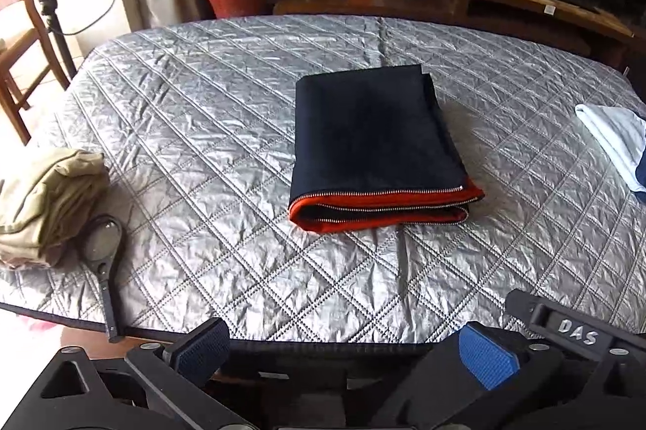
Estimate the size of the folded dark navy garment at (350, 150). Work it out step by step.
True size ≈ 19.0 cm
Edge pixels: (294, 155), (453, 142)
Size in the image = √((453 − 294)² + (155 − 142)²) = 160 px
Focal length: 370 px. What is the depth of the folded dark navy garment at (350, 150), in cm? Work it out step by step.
Depth = focal length × true size ÷ size in the image = 370 × 19.0 ÷ 160 = 43.9 cm
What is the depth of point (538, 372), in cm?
8.0
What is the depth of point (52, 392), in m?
0.066
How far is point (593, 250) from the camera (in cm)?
38.8
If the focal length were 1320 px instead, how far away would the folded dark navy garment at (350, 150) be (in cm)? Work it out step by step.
Depth = focal length × true size ÷ size in the image = 1320 × 19.0 ÷ 160 = 156.8 cm
